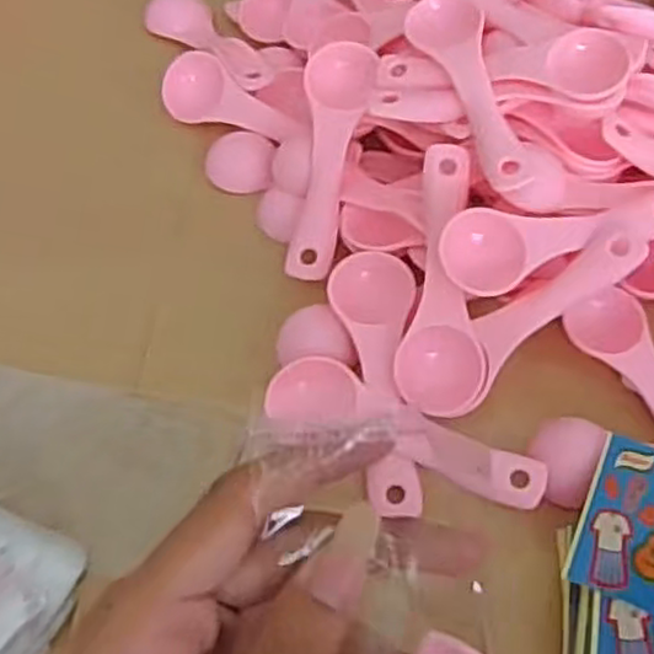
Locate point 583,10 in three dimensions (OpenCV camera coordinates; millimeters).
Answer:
(124, -153, 373)

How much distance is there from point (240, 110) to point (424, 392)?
0.176 m

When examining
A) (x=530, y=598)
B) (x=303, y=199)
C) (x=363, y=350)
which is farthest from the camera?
(x=303, y=199)

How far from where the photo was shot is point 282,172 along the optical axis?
0.395m

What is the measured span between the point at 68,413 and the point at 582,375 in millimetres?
209

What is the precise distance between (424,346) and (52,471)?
14.8 cm

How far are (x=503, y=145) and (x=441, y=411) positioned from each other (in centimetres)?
11.3

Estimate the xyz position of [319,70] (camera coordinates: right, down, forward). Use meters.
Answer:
(-0.002, -0.120, 0.381)

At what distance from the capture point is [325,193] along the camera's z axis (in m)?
0.375

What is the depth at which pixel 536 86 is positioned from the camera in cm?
34.1

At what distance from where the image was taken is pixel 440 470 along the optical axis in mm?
322

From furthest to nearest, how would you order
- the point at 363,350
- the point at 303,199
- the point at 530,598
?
1. the point at 303,199
2. the point at 363,350
3. the point at 530,598

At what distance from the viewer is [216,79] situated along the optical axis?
0.422m

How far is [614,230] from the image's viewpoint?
33.1 cm

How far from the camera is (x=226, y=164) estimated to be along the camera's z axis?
0.409 meters

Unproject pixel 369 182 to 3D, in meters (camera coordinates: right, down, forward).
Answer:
(0.021, -0.068, 0.380)

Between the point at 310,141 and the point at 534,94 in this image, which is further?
the point at 310,141

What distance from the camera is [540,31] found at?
1.157 ft

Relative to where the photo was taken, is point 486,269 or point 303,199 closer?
point 486,269

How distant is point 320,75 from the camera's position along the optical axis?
381mm

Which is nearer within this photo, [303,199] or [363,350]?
[363,350]

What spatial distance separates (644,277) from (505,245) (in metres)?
0.072

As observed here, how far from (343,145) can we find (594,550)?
0.664 feet
